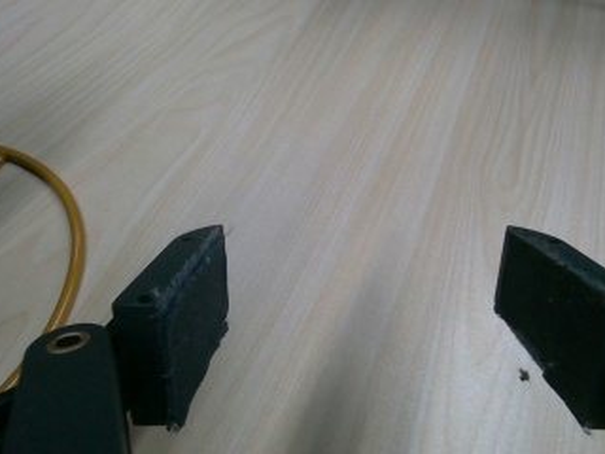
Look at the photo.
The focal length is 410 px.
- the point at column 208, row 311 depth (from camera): 3.4 inches
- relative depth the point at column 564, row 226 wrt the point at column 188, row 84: -1.9 inches
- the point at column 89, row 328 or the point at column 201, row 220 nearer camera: The point at column 89, row 328
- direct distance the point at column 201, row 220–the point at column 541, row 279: 5.7 inches
